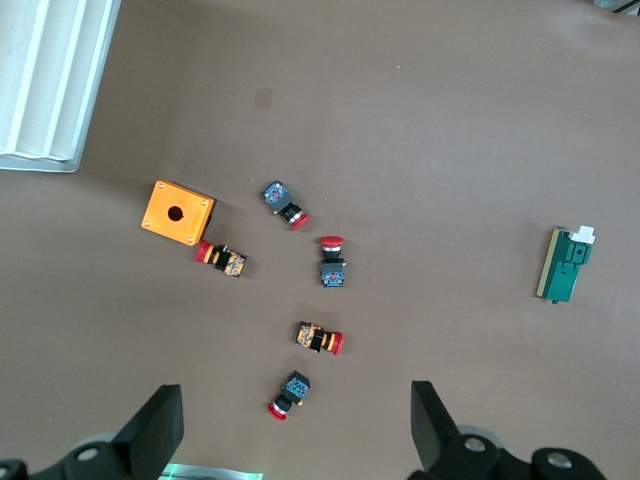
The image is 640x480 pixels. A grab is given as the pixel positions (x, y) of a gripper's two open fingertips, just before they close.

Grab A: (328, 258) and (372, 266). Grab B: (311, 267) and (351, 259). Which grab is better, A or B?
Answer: B

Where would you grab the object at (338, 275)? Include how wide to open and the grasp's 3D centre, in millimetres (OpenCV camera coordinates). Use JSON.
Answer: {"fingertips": [[314, 261], [348, 260]], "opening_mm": 56, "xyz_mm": [14, 27, 633]}

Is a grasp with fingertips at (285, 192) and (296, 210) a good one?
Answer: No

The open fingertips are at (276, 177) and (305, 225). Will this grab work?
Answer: Yes

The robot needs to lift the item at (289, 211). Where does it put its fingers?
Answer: [[272, 216], [298, 194]]

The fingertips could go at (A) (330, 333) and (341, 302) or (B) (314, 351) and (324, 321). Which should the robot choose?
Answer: B

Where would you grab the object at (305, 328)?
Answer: [[293, 330], [345, 338]]

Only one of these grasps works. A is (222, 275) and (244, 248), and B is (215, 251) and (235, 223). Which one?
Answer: A

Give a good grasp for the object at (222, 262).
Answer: [[216, 272], [229, 239]]

